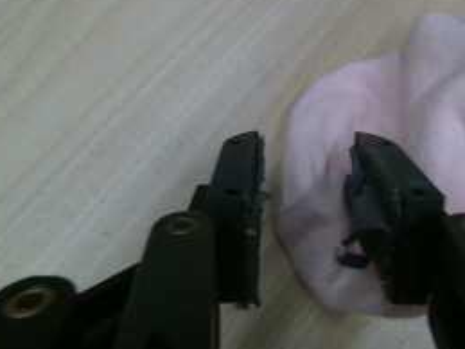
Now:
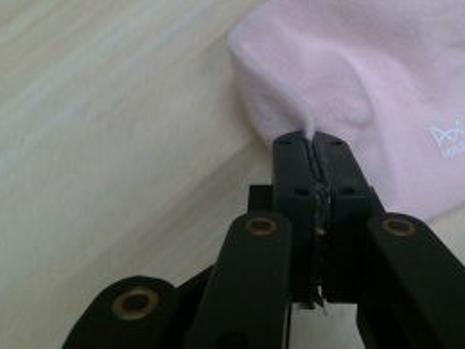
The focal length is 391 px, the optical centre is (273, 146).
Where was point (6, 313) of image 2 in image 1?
out of view
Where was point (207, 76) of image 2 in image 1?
hidden
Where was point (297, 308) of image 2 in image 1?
on the gripper
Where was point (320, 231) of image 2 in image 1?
on the gripper
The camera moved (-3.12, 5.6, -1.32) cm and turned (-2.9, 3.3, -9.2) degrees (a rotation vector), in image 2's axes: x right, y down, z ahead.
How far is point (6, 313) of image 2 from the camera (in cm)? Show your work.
In image 1: out of view, so can't triangulate
Depth by eye ≈ 9.8 cm
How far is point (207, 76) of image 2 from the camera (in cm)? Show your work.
In image 1: hidden, so can't triangulate
Depth by eye ≈ 12.0 cm
